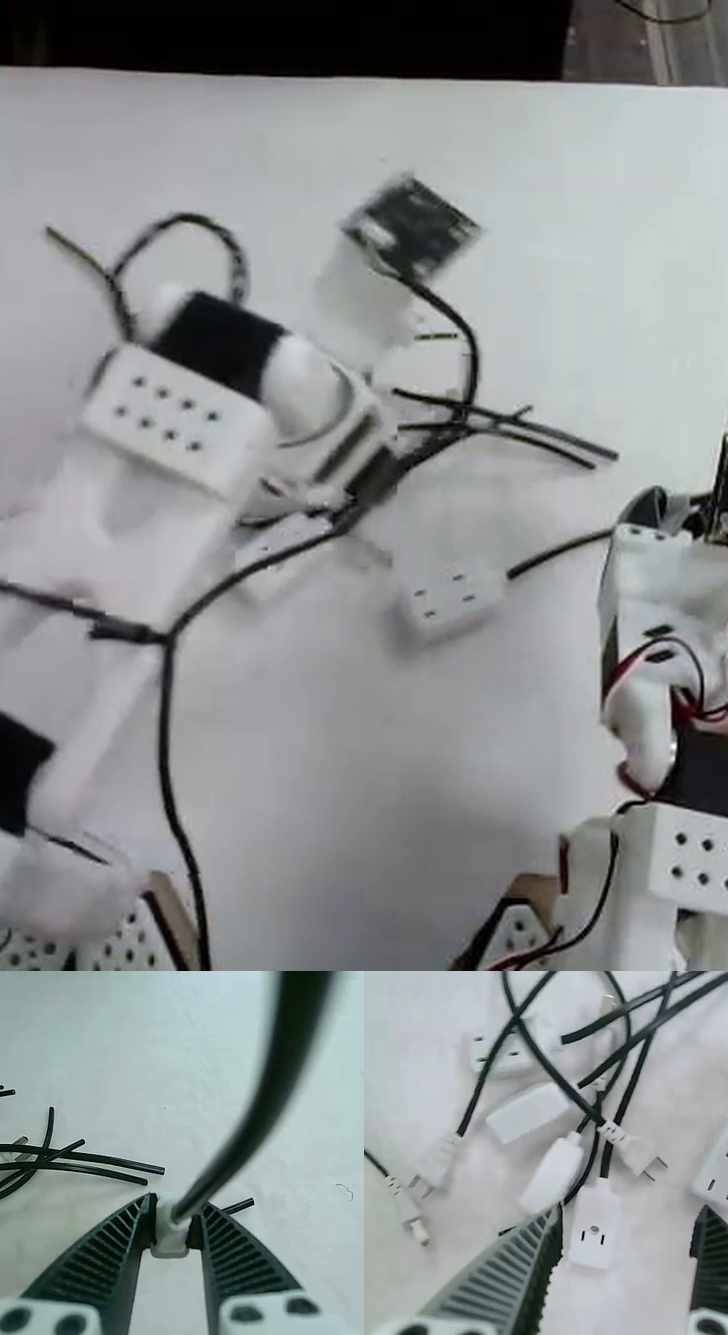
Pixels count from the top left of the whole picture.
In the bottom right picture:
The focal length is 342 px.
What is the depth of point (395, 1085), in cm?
22.1
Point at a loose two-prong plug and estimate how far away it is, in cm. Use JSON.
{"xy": [643, 1157], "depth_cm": 19.5}
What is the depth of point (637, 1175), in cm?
20.1
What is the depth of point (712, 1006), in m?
0.192
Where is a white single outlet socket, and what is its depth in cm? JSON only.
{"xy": [594, 1230], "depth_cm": 19.9}
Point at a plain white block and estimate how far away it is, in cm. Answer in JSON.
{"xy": [530, 1107], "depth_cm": 18.0}
